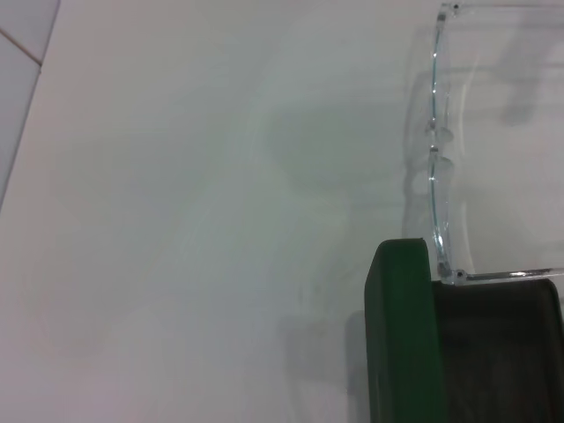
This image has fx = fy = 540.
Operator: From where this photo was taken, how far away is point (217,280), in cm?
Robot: 31.5
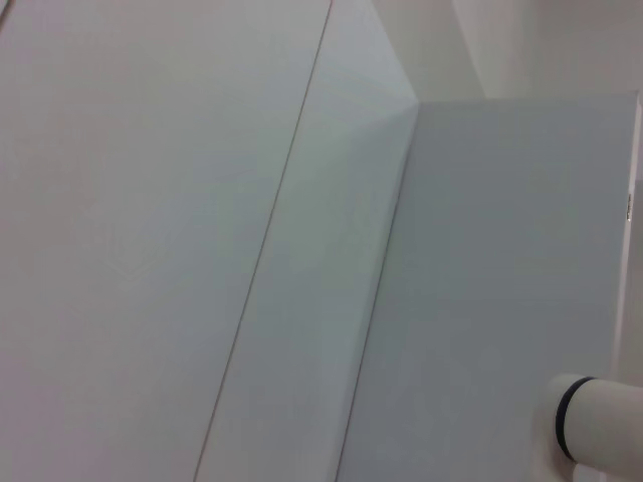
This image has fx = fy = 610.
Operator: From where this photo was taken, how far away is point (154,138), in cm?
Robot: 57.8
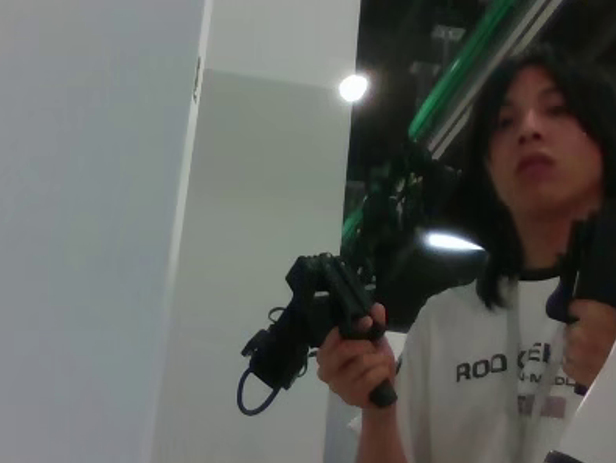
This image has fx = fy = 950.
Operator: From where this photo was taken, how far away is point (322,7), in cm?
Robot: 214.7
